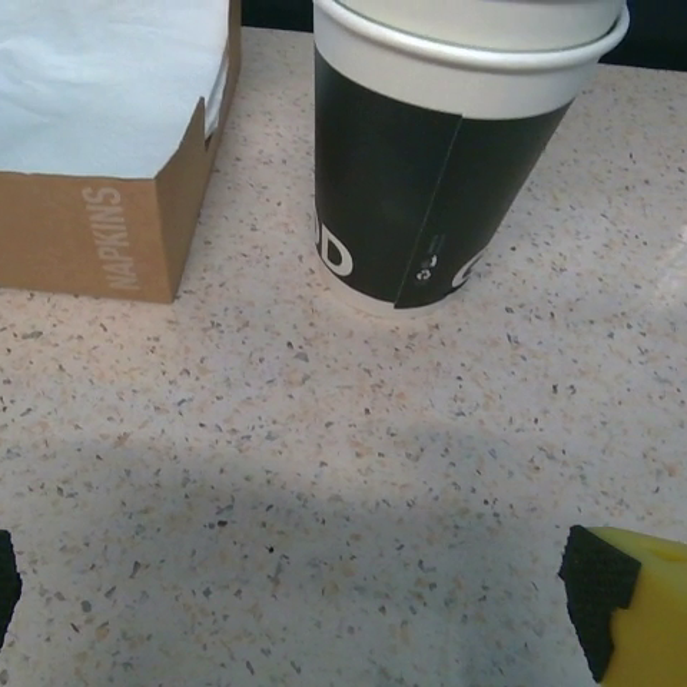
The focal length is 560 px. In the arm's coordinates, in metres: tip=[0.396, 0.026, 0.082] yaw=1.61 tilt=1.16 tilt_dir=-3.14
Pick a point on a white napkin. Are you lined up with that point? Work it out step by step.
White napkin: at (50, 86)
Going straight down, the gripper lands at: (269, 652)
Error right in the image ≈ -0.099 m
Error up in the image ≈ 0.211 m
Image right, in the arm's axes = (cos(yaw), sin(yaw)) = (cos(1.61), sin(1.61)) = (-0.039, 0.999)
Image up, in the arm's axes = (-sin(yaw), cos(yaw)) = (-0.999, -0.039)
Move = error right × image right + error up × image up = -0.099 × (-0.039, 0.999) + 0.211 × (-0.999, -0.039) = (-0.207, -0.107) m
Target = tip + move = (0.396, 0.026) + (-0.207, -0.107) = (0.189, -0.081) m
Length of the move = √((-0.207)² + (-0.107)²) = 0.233 m
Lined up (within 0.02 m)? 0.233 ≥ 0.02, so no
